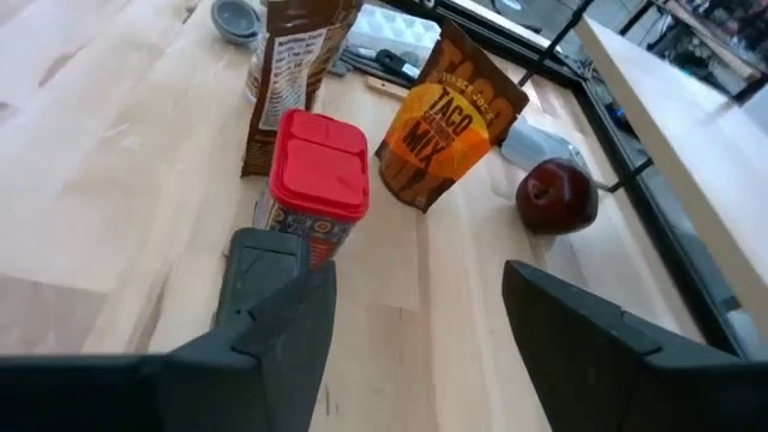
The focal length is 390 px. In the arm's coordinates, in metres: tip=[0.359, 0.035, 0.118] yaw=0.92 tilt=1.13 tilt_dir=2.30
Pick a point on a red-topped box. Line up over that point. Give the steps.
Red-topped box: pixel (313, 202)
Going straight down, the gripper lands at: (306, 408)
Gap right in the image: about -0.026 m
Gap up in the image: about 0.063 m
Image right, in the arm's axes = (cos(yaw), sin(yaw)) = (cos(0.92), sin(0.92)) = (0.606, 0.796)
Image up, in the arm's axes = (-sin(yaw), cos(yaw)) = (-0.796, 0.606)
Move = gap right * image right + gap up * image up = -0.026 * (0.606, 0.796) + 0.063 * (-0.796, 0.606) = (-0.066, 0.017) m
New position = tip + move = (0.359, 0.035) + (-0.066, 0.017) = (0.293, 0.052) m
Length of the move = sqrt((-0.066)^2 + 0.017^2) = 0.068 m
Lined up already (within 0.02 m)? 0.068 >= 0.02, so no
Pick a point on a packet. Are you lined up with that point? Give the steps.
Packet: pixel (465, 102)
Going straight down, the gripper lands at: (306, 408)
Gap right in the image: about 0.062 m
Gap up in the image: about 0.176 m
Image right, in the arm's axes = (cos(yaw), sin(yaw)) = (cos(0.92), sin(0.92)) = (0.606, 0.796)
Image up, in the arm's axes = (-sin(yaw), cos(yaw)) = (-0.796, 0.606)
Move = gap right * image right + gap up * image up = 0.062 * (0.606, 0.796) + 0.176 * (-0.796, 0.606) = (-0.103, 0.156) m
New position = tip + move = (0.359, 0.035) + (-0.103, 0.156) = (0.256, 0.191) m
Length of the move = sqrt((-0.103)^2 + 0.156^2) = 0.187 m
Lined up (within 0.02 m)? 0.187 >= 0.02, so no
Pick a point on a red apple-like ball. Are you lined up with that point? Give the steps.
Red apple-like ball: pixel (556, 196)
Going straight down, the gripper lands at: (306, 408)
Gap right in the image: about 0.182 m
Gap up in the image: about 0.177 m
Image right, in the arm's axes = (cos(yaw), sin(yaw)) = (cos(0.92), sin(0.92)) = (0.606, 0.796)
Image up, in the arm's axes = (-sin(yaw), cos(yaw)) = (-0.796, 0.606)
Move = gap right * image right + gap up * image up = 0.182 * (0.606, 0.796) + 0.177 * (-0.796, 0.606) = (-0.031, 0.252) m
New position = tip + move = (0.359, 0.035) + (-0.031, 0.252) = (0.328, 0.287) m
Length of the move = sqrt((-0.031)^2 + 0.252^2) = 0.254 m
Lined up (within 0.02 m)? 0.254 >= 0.02, so no
